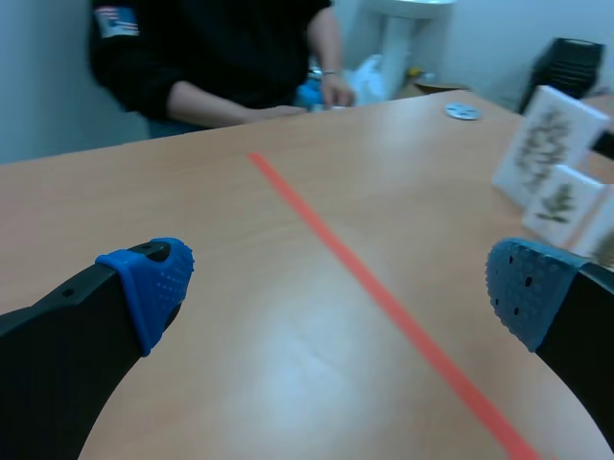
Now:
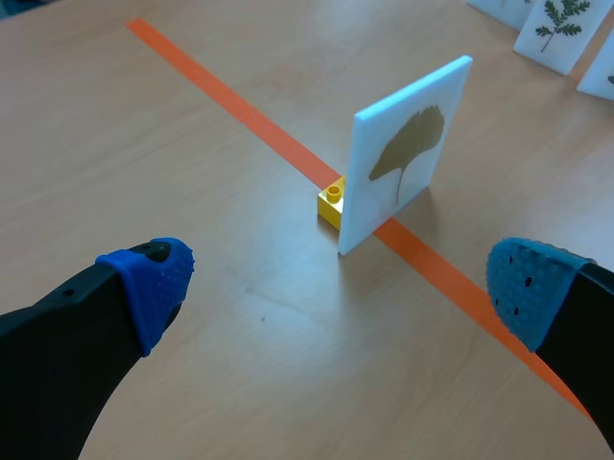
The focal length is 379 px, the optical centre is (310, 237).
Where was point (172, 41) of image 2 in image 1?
[278, 172]
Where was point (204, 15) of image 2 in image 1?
[302, 158]
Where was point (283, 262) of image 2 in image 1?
[339, 339]
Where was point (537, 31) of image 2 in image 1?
[538, 215]
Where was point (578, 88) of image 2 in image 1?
hidden
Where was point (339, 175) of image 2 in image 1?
[385, 288]
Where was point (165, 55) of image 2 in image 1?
[272, 181]
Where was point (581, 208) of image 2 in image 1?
hidden
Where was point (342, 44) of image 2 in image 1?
[396, 196]
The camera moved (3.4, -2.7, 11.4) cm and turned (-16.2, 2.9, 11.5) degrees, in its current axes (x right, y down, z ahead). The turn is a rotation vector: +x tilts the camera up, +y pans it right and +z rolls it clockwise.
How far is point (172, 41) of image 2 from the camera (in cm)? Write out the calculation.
In image 1: (278, 172)
Lens distortion: small
Without the rotation = (278, 172) rotated by (16.2, -2.9, -11.5) degrees = (230, 64)
Shift in x = 230 - 172 = 58 px
Pixels from centre = 230 - 310 = -80 px
Depth = (focal length * move right - pixels from centre * move ahead) / shift = (379 * 3.4 - (-80) * 11.4) / 58 = (1288.6 - (-912)) / 58 = 2200.6 / 58 = 37.9 cm
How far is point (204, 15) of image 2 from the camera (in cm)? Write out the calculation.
In image 1: (302, 158)
Lens distortion: small
Without the rotation = (302, 158) rotated by (16.2, -2.9, -11.5) degrees = (252, 42)
Shift in x = 252 - 204 = 48 px
Pixels from centre = 252 - 310 = -58 px
Depth = (focal length * move right - pixels from centre * move ahead) / shift = (379 * 3.4 - (-58) * 11.4) / 48 = (1288.6 - (-661.2)) / 48 = 1949.8 / 48 = 40.6 cm
